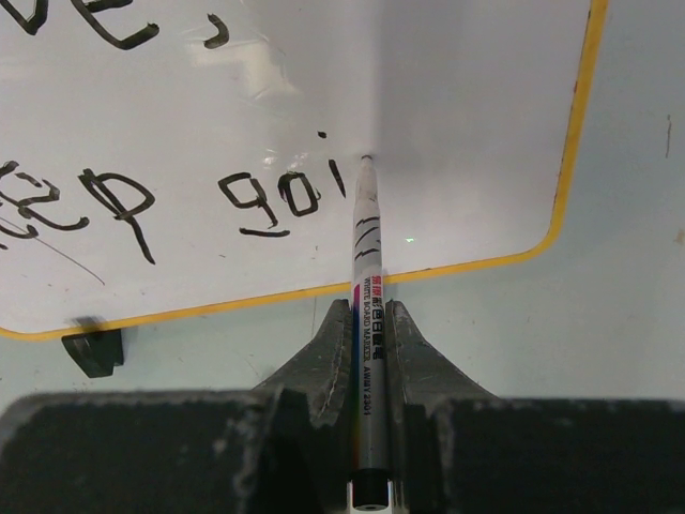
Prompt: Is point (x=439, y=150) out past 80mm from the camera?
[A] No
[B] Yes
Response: [B] Yes

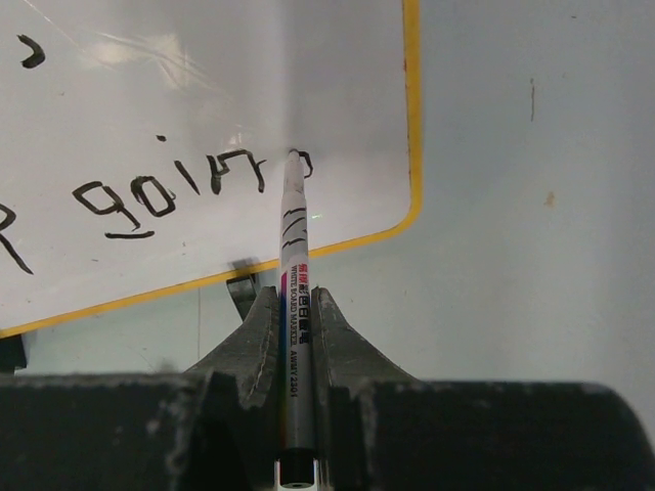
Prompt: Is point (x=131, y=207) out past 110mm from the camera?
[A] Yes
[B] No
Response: [A] Yes

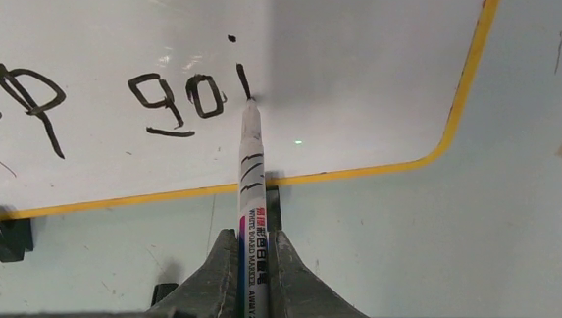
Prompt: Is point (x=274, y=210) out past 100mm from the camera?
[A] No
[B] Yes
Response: [B] Yes

